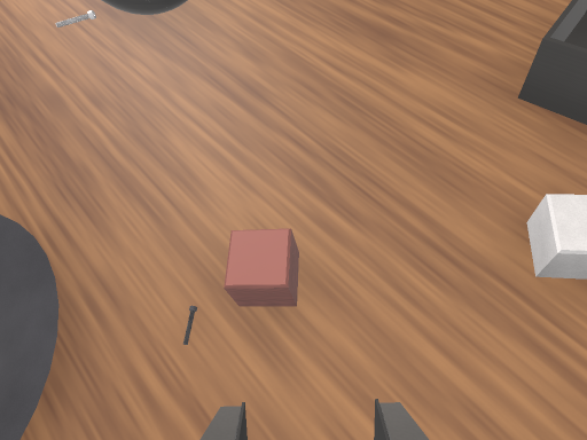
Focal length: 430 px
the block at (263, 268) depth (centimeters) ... 22.7
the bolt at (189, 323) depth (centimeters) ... 25.1
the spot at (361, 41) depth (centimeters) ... 35.0
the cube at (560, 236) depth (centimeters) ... 21.1
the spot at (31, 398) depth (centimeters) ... 23.1
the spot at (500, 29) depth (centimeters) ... 33.3
